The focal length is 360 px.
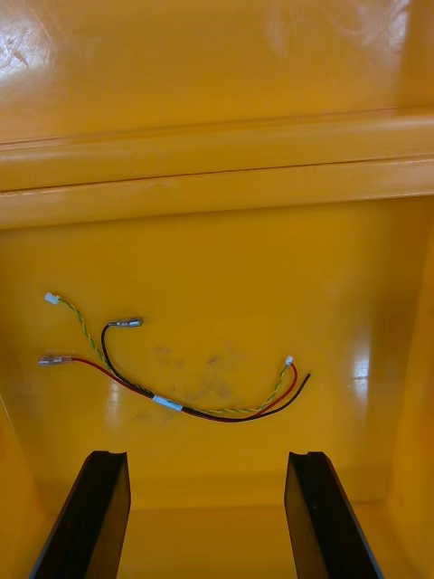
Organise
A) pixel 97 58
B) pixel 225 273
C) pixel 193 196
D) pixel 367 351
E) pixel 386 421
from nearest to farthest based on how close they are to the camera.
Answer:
pixel 193 196 → pixel 97 58 → pixel 225 273 → pixel 367 351 → pixel 386 421

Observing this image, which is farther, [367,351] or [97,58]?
[367,351]

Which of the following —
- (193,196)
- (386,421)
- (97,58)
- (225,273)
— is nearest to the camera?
(193,196)

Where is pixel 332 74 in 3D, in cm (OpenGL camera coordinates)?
(6.3, 11.0, -18.1)

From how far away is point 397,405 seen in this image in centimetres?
26.5

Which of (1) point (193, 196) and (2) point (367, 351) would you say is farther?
(2) point (367, 351)

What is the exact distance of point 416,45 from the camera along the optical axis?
176 millimetres

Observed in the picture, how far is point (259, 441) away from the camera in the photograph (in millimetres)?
278

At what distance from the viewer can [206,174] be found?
138 mm

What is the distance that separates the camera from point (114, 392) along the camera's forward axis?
260mm

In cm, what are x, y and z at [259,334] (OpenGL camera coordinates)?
(3.3, -3.0, -24.0)

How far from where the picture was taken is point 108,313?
23.6cm

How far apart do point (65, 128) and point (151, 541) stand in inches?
12.33

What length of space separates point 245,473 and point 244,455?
2.1 cm

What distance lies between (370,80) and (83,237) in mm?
180

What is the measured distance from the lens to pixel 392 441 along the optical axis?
278 mm

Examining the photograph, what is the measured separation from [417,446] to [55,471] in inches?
11.14

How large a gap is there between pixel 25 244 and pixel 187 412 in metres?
0.16

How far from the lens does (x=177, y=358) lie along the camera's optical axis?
24.9 cm

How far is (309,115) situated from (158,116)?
8.0 cm

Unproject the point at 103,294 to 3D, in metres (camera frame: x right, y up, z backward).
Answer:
(-0.068, -0.003, -0.230)

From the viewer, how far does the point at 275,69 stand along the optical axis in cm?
18.0

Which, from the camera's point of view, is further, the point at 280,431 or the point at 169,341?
the point at 280,431
